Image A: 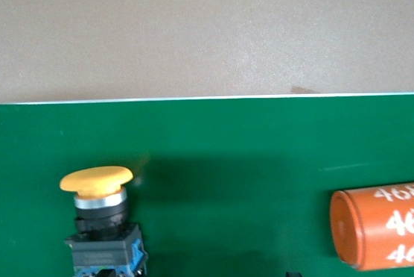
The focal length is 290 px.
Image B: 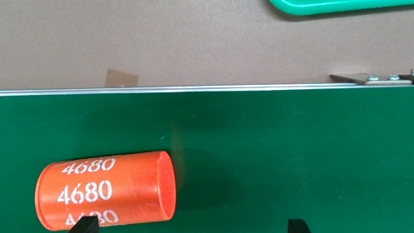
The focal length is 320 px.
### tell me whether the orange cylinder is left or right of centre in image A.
right

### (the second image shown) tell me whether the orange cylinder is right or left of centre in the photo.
left

